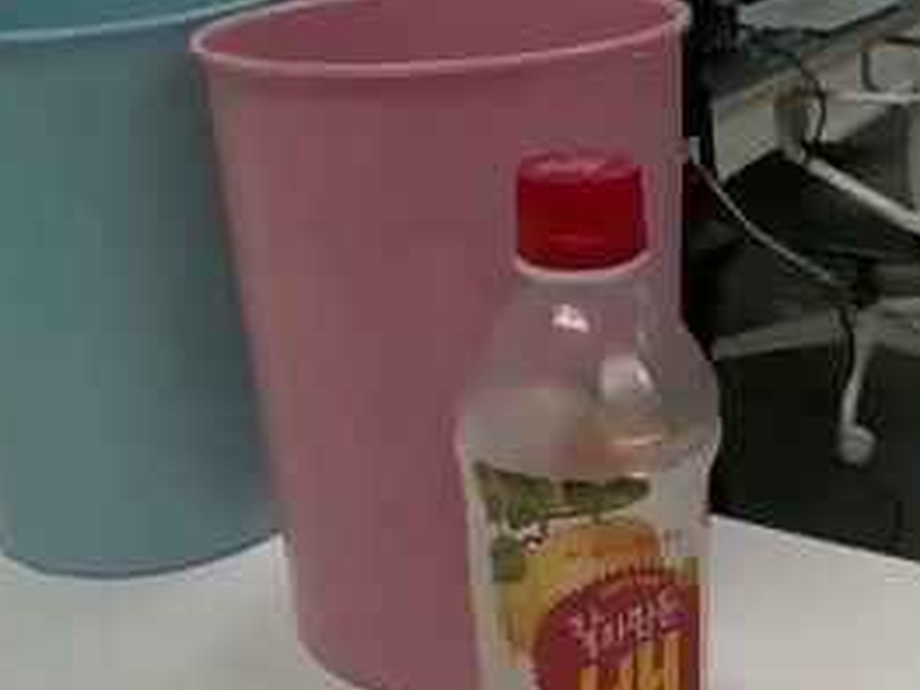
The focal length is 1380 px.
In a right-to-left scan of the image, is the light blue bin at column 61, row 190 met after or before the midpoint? After
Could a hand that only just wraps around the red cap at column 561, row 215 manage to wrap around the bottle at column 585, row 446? No
